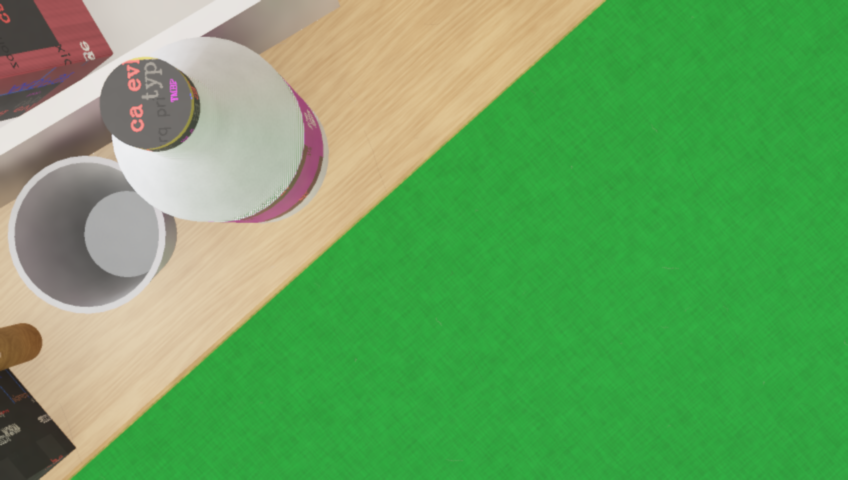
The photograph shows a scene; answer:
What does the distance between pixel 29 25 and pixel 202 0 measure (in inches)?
4.17

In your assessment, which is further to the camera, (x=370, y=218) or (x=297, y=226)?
(x=370, y=218)

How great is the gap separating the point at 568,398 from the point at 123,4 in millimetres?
1048

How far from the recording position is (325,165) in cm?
71.6

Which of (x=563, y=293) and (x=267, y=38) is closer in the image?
(x=267, y=38)

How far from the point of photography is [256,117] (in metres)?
0.516

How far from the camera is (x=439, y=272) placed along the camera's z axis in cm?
166.1

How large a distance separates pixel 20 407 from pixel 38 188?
0.130 meters

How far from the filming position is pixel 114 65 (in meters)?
0.611

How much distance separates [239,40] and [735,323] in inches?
44.23

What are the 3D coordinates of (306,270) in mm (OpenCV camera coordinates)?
(-147, 38, 1661)

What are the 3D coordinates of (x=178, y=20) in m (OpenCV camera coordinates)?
(-0.135, -0.120, 0.728)

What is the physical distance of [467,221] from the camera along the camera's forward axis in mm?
1660

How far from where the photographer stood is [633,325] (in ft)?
5.450

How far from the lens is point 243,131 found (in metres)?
0.508

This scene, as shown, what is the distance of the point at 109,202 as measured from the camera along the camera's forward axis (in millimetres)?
728

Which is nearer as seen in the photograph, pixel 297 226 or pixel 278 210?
pixel 278 210
